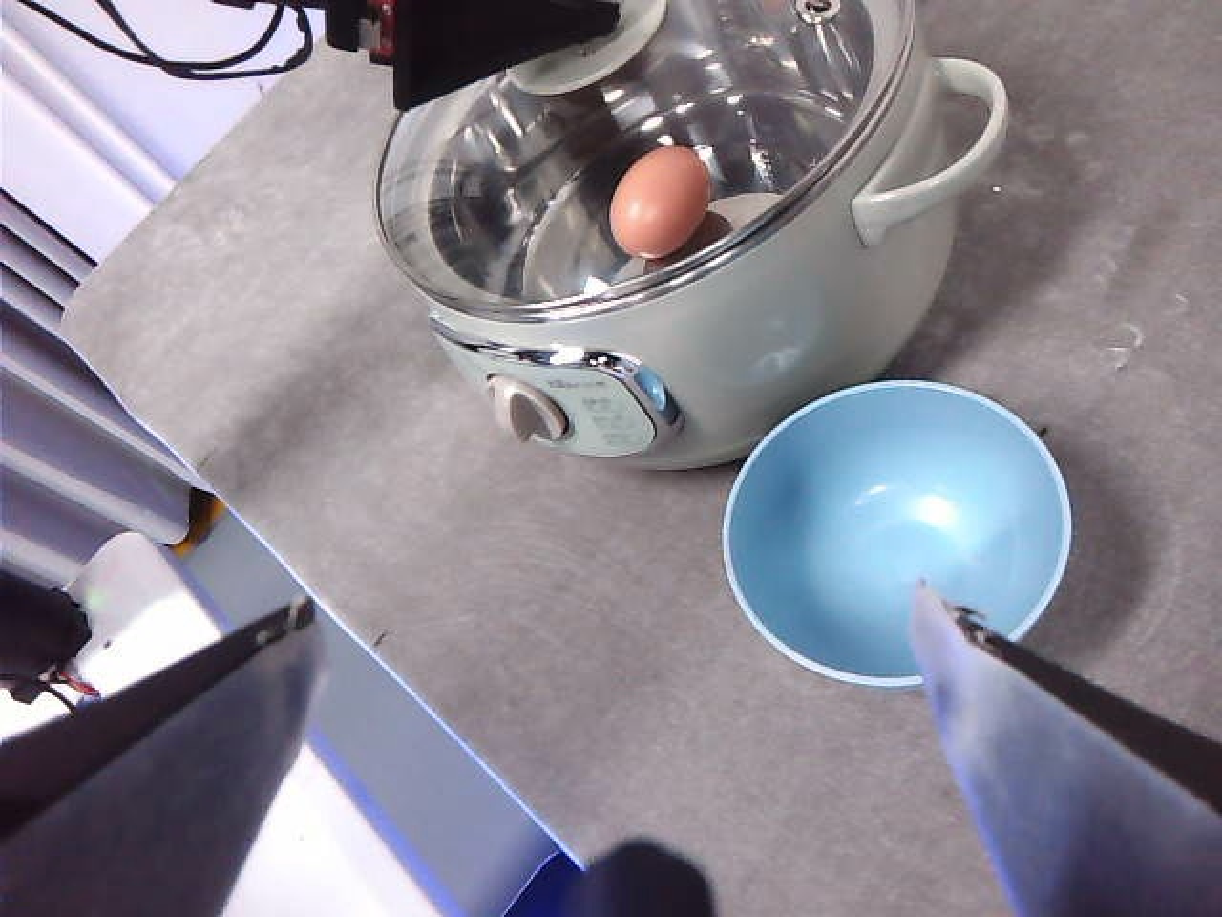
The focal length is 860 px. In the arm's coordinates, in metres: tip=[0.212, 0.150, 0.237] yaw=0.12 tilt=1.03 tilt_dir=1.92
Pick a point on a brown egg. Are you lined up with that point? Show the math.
Brown egg: pixel (659, 201)
Going straight down, the gripper lands at: (841, 883)
Offset right in the picture ≈ -0.033 m
Offset up in the picture ≈ 0.273 m
Picture right, in the arm's axes = (cos(yaw), sin(yaw)) = (cos(0.12), sin(0.12)) = (0.993, 0.120)
Picture up, in the arm's axes = (-sin(yaw), cos(yaw)) = (-0.120, 0.993)
Move = offset right * picture right + offset up * picture up = -0.033 * (0.993, 0.120) + 0.273 * (-0.120, 0.993) = (-0.066, 0.267) m
Target = tip + move = (0.212, 0.150) + (-0.066, 0.267) = (0.146, 0.417) m
Length of the move = sqrt((-0.066)^2 + 0.267^2) = 0.275 m
Lined up (within 0.02 m)? 0.275 >= 0.02, so no
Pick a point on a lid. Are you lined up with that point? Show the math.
Lid: pixel (499, 176)
Going straight down, the gripper lands at: (841, 883)
Offset right in the picture ≈ -0.119 m
Offset up in the picture ≈ 0.326 m
Picture right, in the arm's axes = (cos(yaw), sin(yaw)) = (cos(0.12), sin(0.12)) = (0.993, 0.120)
Picture up, in the arm's axes = (-sin(yaw), cos(yaw)) = (-0.120, 0.993)
Move = offset right * picture right + offset up * picture up = -0.119 * (0.993, 0.120) + 0.326 * (-0.120, 0.993) = (-0.157, 0.309) m
Target = tip + move = (0.212, 0.150) + (-0.157, 0.309) = (0.055, 0.459) m
Length of the move = sqrt((-0.157)^2 + 0.309^2) = 0.347 m
Lined up (within 0.02 m)? 0.347 >= 0.02, so no
